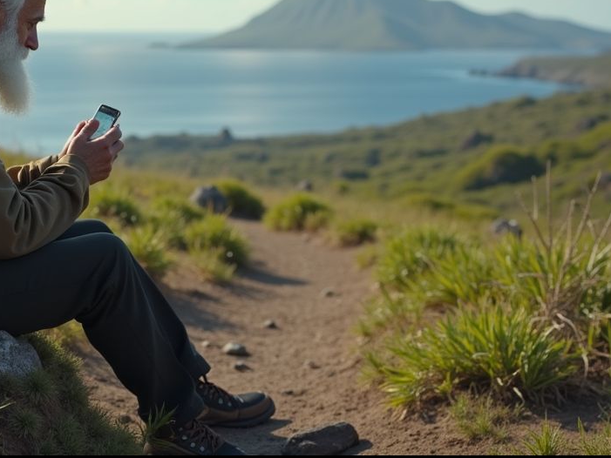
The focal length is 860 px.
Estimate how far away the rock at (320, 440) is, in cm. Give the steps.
Opposite edges: (280, 452), (358, 433)
True size ≈ 39.3 cm
Apparent size = √((358 − 280)² + (452 − 433)²) = 80 px
Distance = focal length × true size / apparent size = 860 × 39.3 / 80 = 422.5 cm
